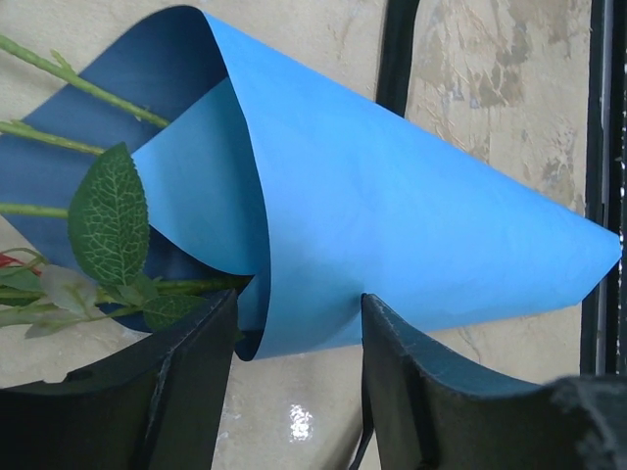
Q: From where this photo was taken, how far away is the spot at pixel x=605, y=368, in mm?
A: roughly 330 mm
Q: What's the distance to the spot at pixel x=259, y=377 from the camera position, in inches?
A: roughly 9.1 in
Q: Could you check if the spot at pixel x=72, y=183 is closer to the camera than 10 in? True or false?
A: true
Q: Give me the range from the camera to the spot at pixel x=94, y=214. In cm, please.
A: roughly 13.7 cm
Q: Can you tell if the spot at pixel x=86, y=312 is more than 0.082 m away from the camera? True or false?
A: true
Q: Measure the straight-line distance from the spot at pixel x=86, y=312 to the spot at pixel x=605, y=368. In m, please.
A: roughly 0.397 m
